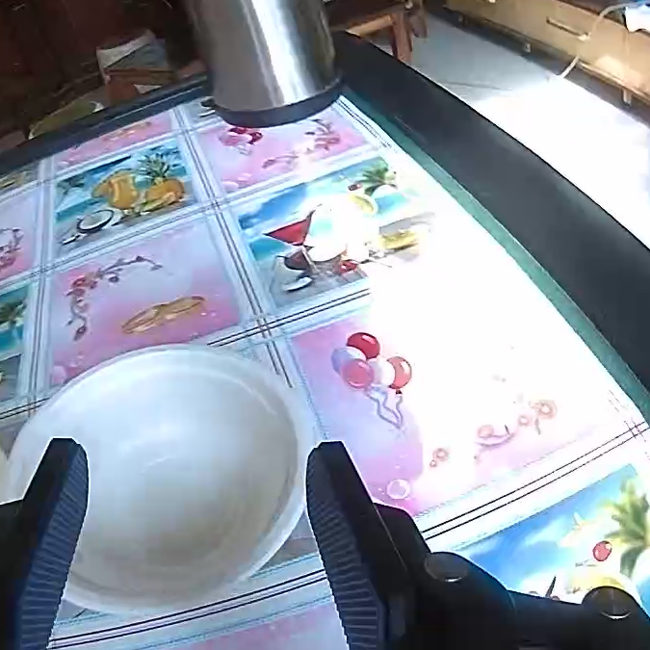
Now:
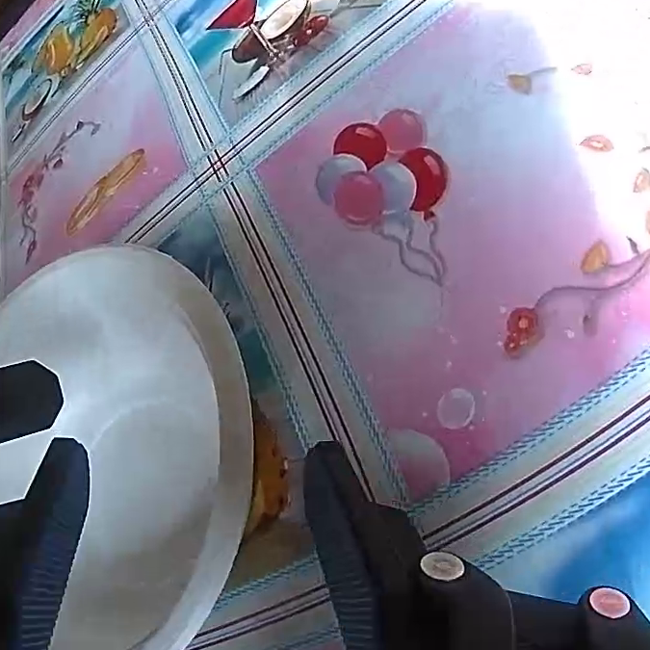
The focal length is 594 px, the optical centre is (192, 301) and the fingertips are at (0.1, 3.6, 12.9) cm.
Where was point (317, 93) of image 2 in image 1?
[342, 307]
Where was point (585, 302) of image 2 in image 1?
[476, 449]
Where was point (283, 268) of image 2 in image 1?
[302, 400]
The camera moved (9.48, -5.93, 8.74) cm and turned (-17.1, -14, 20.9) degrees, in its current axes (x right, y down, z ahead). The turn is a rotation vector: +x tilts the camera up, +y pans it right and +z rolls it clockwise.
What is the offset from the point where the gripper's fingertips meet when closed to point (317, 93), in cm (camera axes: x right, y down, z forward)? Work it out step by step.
Match in image 1: (342, 307)
Lens distortion: significant, but it mostly cancels in the depth
Without the rotation = (342, 307) rotated by (17.1, 14, -20.9) degrees = (478, 25)
Disparity in x = 478 - 317 = 161 px
Pixels from centre = 478 - 192 = 286 px
Depth = (focal length · move right - pixels from centre · move ahead) / disparity = (594 · 9.48 - 286 · 8.74) / 161 = (5631.12 - 2499.64) / 161 = 3131.48 / 161 = 19.5 cm
Right of the camera ≈ 4.3 cm
Down from the camera ≈ -7.2 cm
From the fingertips = (right, down, depth) - fingertips = (4.3, -7.2, 19.5) - (0.1, 3.6, 12.9) = (4.2, -10.8, 6.6) cm
Between the fingers? no
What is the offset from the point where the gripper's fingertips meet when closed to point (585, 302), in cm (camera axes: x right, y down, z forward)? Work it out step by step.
Match in image 1: (476, 449)
Lens distortion: significant, but it mostly cancels in the depth
Without the rotation = (476, 449) rotated by (17.1, 14, -20.9) degrees = (687, 123)
Disparity in y = 123 - 302 = -179 px
Pixels from centre = 123 - 301 = -178 px
Depth = (focal length · move down - pixels from centre · move ahead) / disparity = (594 · (-5.93) - (-178) · 8.74) / (-179) = (-3522.42 - (-1555.72)) / (-179) = -1966.7 / (-179) = 11.0 cm
Right of the camera ≈ 8.7 cm
Down from the camera ≈ 0.0 cm
From the fingertips = (right, down, depth) - fingertips = (8.7, 0.0, 11.0) - (0.1, 3.6, 12.9) = (8.6, -3.6, -1.9) cm
Between the fingers? no
